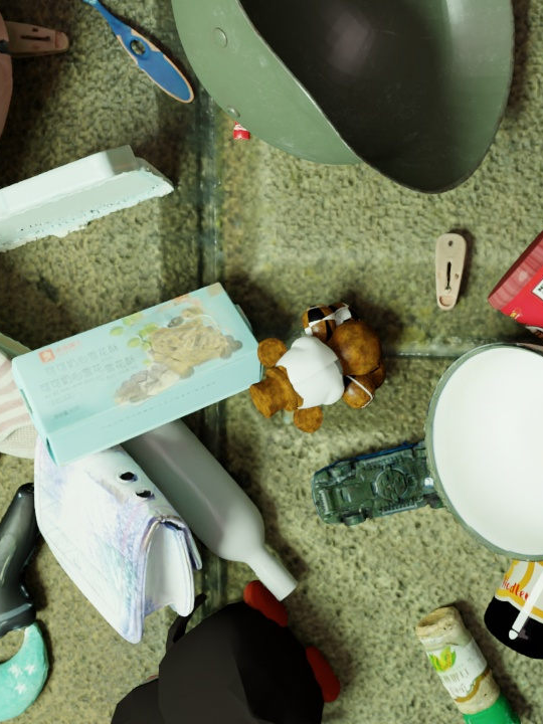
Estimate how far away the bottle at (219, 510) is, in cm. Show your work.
Edge pixels: (151, 430), (287, 596)
True size ≈ 17.5 cm
Size in pixels = √((287 − 151)² + (596 − 430)²) = 215 px
Focal length ≈ 920 px
Distance from the camera = focal length × true size ÷ size in pixels = 920 × 17.5 ÷ 215 = 74.9 cm
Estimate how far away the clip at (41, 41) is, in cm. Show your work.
Edge pixels: (7, 40), (69, 40)
True size ≈ 5.0 cm
Size in pixels = 69 − 7 = 62 px
Distance from the camera = focal length × true size ÷ size in pixels = 920 × 5.0 ÷ 62 = 74.2 cm
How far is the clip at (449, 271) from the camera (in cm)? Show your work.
Edge pixels: (450, 232), (450, 309)
True size ≈ 5.9 cm
Size in pixels = 309 − 232 = 77 px
Distance from the camera = focal length × true size ÷ size in pixels = 920 × 5.9 ÷ 77 = 70.5 cm
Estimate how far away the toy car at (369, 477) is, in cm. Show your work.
Edge pixels: (312, 500), (429, 471)
True size ≈ 9.6 cm
Size in pixels = √((429 − 312)² + (500 − 471)²) = 121 px
Distance from the camera = focal length × true size ÷ size in pixels = 920 × 9.6 ÷ 121 = 73.0 cm
